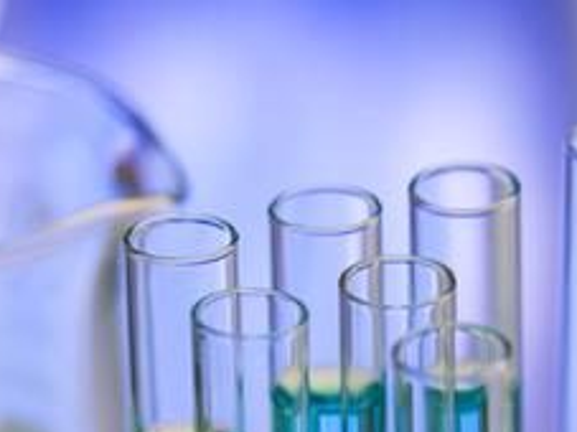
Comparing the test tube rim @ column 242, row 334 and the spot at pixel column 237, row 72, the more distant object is the spot at pixel column 237, row 72.
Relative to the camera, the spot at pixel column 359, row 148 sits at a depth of 939 mm.
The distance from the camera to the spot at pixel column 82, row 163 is 823 mm.
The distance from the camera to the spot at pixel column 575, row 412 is 790 mm.
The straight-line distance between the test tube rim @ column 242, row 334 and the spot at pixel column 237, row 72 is 255 mm.
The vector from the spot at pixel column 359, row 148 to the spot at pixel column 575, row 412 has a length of 161 mm.
